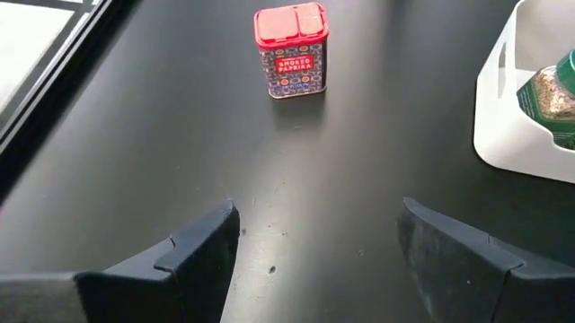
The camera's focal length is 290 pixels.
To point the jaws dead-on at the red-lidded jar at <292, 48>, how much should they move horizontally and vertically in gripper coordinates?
Left by 0.009 meters, then up by 0.064 meters.
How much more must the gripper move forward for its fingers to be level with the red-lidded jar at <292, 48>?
Around 0.190 meters.
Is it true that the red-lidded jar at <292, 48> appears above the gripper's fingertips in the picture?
Yes.
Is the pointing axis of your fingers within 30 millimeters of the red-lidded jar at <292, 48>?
No.
